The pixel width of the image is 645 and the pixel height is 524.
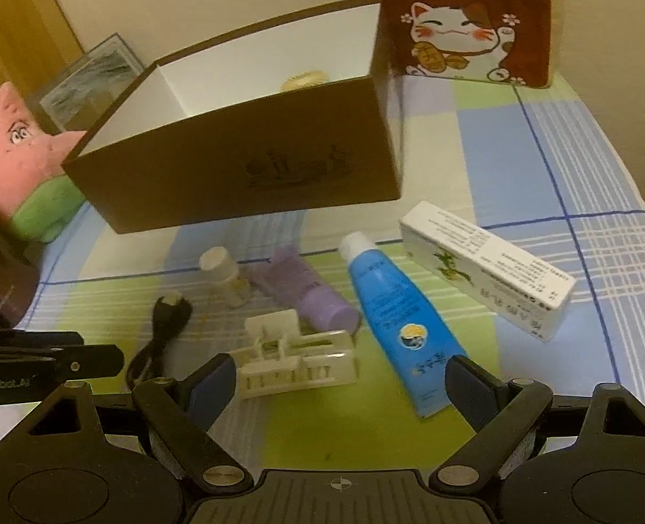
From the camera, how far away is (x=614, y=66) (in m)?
0.54

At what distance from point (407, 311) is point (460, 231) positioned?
0.208 feet

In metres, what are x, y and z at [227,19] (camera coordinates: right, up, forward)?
(-0.170, 0.423, 0.595)

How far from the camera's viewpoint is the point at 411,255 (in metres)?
0.29

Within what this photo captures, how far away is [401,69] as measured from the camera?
468mm

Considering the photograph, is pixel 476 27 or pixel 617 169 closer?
pixel 617 169

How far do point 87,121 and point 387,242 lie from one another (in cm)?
59.8

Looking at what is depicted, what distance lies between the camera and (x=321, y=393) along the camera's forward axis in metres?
0.25

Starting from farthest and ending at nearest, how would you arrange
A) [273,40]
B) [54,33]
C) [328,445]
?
1. [54,33]
2. [273,40]
3. [328,445]

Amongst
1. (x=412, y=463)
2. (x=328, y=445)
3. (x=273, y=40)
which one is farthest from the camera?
(x=273, y=40)

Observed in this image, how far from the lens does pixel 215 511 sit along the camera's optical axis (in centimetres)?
4.8

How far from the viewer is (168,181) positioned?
1.171 feet

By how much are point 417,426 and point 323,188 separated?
209mm

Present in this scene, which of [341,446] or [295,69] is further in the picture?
[295,69]

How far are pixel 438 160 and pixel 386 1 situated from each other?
0.22 m

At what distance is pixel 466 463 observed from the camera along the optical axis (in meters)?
0.06

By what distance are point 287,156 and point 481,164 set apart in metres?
0.17

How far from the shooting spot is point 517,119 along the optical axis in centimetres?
36.0

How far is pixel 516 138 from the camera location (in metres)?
0.34

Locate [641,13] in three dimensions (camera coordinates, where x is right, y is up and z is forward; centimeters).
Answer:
(56.3, 45.0, 43.5)

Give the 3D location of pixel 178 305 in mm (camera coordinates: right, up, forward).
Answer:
(-122, -36, 322)

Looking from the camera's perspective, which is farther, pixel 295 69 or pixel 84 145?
pixel 295 69

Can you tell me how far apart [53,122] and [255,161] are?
1.628 ft
